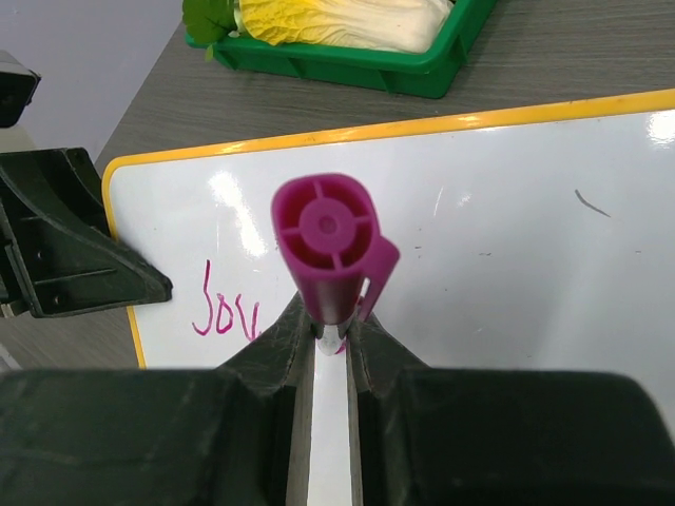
the purple marker at (329, 248) distance from viewpoint = 5.1 centimeters
distance the purple marker at (329, 248) to pixel (262, 279) = 16.8 centimeters
viewer distance to pixel (622, 122) = 12.3 centimeters
which farther pixel (223, 417) vs pixel (642, 338) = pixel (642, 338)
farther one between pixel (348, 150) and pixel (612, 304) = pixel (348, 150)
camera range to pixel (262, 279) = 21.4 centimeters
